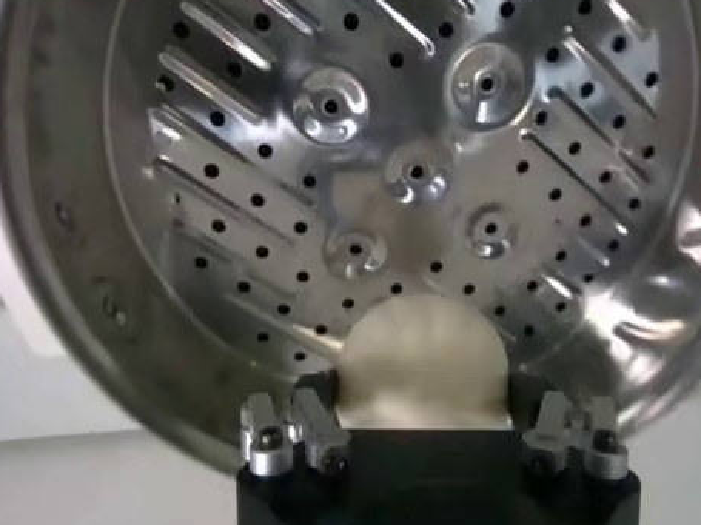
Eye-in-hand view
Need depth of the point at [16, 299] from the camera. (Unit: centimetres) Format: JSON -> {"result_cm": 21.1}
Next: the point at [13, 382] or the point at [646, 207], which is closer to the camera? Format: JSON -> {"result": "point at [646, 207]"}
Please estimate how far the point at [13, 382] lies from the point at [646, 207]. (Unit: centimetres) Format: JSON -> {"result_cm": 52.7}
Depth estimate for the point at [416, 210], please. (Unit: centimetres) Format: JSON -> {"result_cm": 25.5}
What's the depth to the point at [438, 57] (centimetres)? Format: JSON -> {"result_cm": 22.1}
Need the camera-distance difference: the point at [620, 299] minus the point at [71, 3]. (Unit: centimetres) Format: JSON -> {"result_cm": 8.9}
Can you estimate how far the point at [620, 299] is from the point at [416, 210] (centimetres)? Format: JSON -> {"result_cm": 12.8}
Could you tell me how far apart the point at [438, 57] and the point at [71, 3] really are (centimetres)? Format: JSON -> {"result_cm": 14.0}
